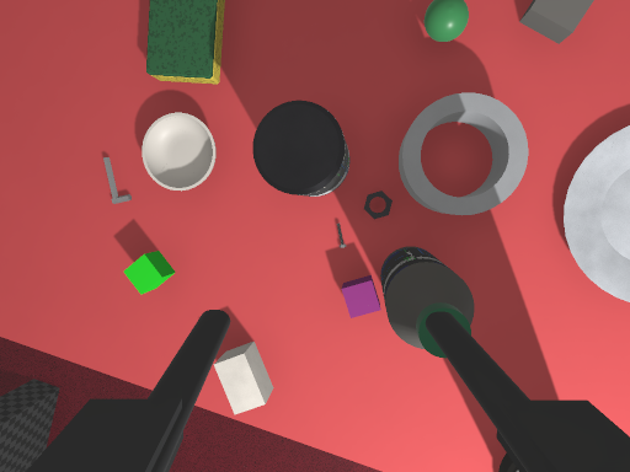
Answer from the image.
Query: Which is nearer to us in this shot, the can at pixel column 300, row 149 or the block at pixel column 244, row 377?
Result: can
Query: Find the depth of the bottle at pixel column 422, row 293. (in m) Digits only.
Result: 0.272
Query: Which is the far one, the cube at pixel column 361, row 296 or the spot at column 422, row 289?
Result: cube at pixel column 361, row 296
Query: Tell me if the bowl at pixel column 179, row 151 is beyond 0.73 meters from the camera. True or false?
Result: False.
Query: The nut at pixel column 386, row 202 is how far from the camera? (in m) Digits only.
Result: 0.412
